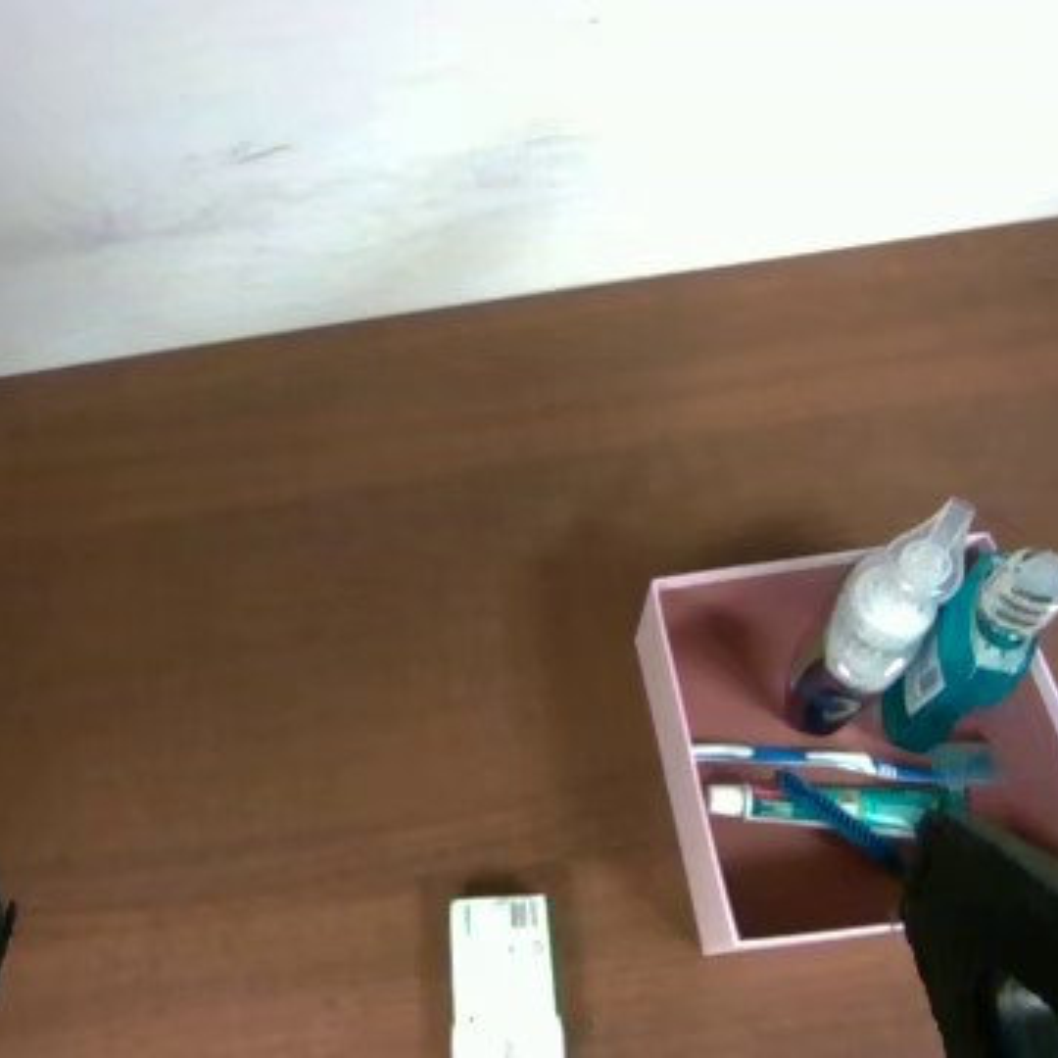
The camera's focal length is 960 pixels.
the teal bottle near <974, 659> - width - 0.045m
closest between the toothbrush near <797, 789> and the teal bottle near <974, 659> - the teal bottle
